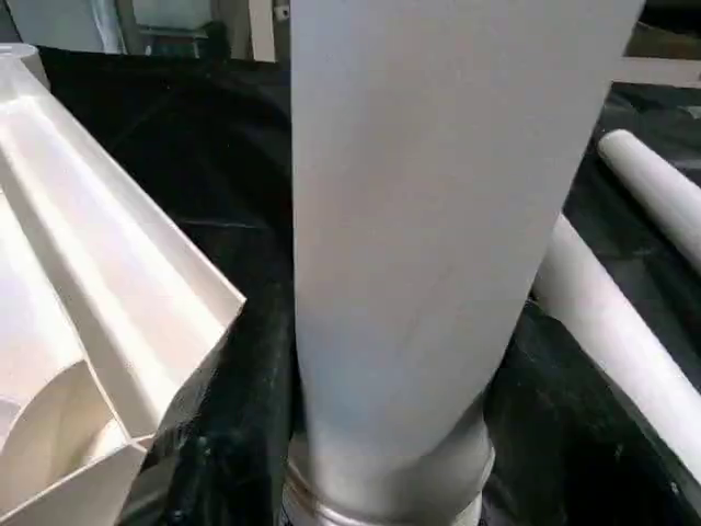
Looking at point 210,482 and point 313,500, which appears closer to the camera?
point 210,482

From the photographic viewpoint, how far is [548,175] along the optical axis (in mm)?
48

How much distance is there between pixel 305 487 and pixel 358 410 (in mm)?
30

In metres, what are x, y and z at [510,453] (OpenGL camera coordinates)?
(0.027, -0.031, -0.071)

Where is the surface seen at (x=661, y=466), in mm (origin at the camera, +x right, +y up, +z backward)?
(37, -24, -51)

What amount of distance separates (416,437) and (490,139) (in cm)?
4.9

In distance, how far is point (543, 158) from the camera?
1.85 inches

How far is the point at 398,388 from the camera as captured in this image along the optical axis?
0.065 metres

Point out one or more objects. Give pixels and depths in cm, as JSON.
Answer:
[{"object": "leg", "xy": [437, 220], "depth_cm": 5.0}]

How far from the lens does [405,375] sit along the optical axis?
63 mm

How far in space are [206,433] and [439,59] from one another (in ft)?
0.160

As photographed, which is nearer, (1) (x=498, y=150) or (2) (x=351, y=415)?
(1) (x=498, y=150)

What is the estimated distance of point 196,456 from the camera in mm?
50

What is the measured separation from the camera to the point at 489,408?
0.250ft

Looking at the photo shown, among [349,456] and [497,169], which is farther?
[349,456]

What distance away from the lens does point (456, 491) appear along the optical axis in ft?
0.278

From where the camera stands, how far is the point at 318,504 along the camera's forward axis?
3.40 inches
